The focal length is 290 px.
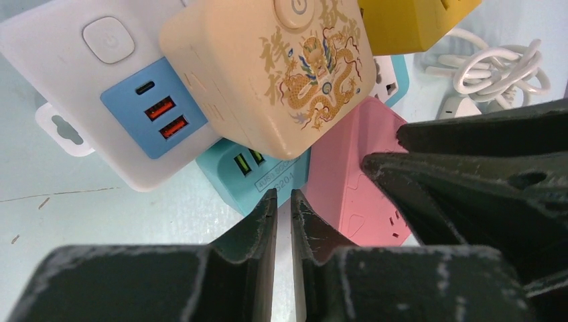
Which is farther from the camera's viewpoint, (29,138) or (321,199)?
(321,199)

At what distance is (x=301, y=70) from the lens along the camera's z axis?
0.091m

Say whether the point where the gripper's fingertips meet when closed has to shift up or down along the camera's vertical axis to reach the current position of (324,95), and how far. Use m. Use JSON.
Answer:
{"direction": "up", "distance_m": 0.042}

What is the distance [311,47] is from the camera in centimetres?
9.2

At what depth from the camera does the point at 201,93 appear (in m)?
0.112

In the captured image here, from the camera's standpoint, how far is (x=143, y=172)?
0.127 meters

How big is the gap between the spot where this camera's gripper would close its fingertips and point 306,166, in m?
0.035

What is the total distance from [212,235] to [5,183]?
0.341 ft

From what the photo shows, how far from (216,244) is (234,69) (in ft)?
0.162

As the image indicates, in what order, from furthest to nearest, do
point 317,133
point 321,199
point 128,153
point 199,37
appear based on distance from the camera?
point 321,199
point 128,153
point 317,133
point 199,37

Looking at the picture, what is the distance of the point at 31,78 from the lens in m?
0.101

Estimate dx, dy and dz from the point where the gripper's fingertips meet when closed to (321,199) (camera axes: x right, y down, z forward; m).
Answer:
(0.023, 0.004, 0.025)

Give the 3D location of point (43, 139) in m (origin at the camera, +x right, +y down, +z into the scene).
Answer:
(-0.110, -0.010, 0.129)

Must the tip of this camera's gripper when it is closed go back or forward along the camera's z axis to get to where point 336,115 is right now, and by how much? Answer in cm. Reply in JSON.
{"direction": "back", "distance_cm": 4.4}

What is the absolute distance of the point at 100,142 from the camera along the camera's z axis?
0.381 feet

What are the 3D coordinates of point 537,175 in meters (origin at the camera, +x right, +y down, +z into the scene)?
(0.074, 0.004, 0.084)

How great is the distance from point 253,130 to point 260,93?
1.4cm

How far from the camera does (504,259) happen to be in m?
0.034

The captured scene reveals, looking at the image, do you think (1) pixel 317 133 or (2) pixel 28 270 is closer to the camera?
(1) pixel 317 133

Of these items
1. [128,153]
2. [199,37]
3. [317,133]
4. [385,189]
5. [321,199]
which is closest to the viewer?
[199,37]

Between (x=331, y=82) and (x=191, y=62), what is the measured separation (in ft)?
0.156

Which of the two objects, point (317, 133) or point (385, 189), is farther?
point (385, 189)

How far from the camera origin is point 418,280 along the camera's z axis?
32 millimetres

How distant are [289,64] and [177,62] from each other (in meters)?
0.047

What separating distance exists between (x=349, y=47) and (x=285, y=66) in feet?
0.094

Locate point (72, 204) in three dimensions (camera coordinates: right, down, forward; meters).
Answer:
(-0.105, 0.021, 0.140)

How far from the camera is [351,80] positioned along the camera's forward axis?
4.14 inches
